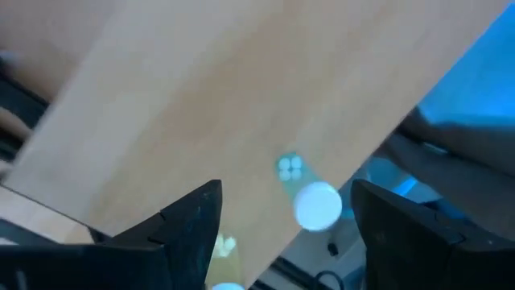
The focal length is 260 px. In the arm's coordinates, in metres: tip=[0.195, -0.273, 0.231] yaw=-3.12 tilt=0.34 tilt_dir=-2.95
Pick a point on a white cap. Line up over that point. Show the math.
White cap: pixel (317, 201)
Where the gripper would land: (235, 142)
Offset right in the image ≈ 0.029 m
Offset up in the image ≈ -0.020 m
Image right, in the arm's axes = (cos(yaw), sin(yaw)) = (cos(-3.12), sin(-3.12)) = (-1.000, -0.022)
Image up, in the arm's axes = (-sin(yaw), cos(yaw)) = (0.022, -1.000)
Move = offset right × image right + offset up × image up = 0.029 × (-1.000, -0.022) + (-0.020) × (0.022, -1.000) = (-0.029, 0.019) m
Target = tip + move = (0.195, -0.273) + (-0.029, 0.019) = (0.166, -0.254) m
Distance to move = √((-0.029)² + 0.019²) = 0.035 m
Lined up to begin with (within 0.02 m)? 0.035 ≥ 0.02, so no
